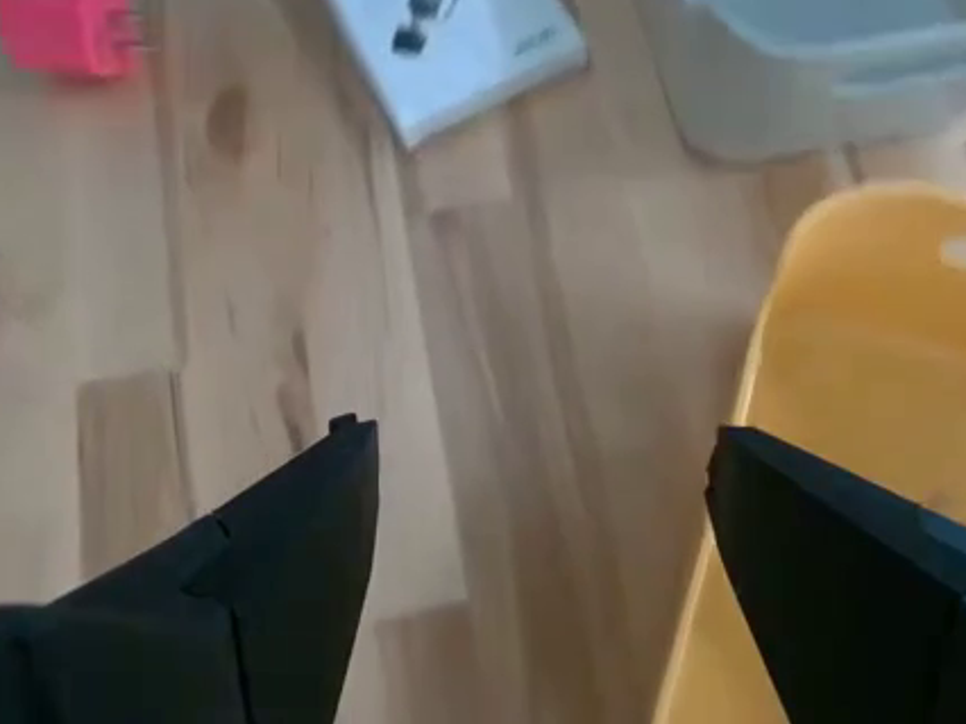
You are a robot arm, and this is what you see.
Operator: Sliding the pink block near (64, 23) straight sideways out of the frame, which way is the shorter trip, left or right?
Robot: left
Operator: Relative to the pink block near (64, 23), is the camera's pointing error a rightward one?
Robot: yes
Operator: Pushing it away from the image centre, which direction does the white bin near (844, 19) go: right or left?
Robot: right
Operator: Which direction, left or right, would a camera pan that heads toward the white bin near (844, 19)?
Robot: right
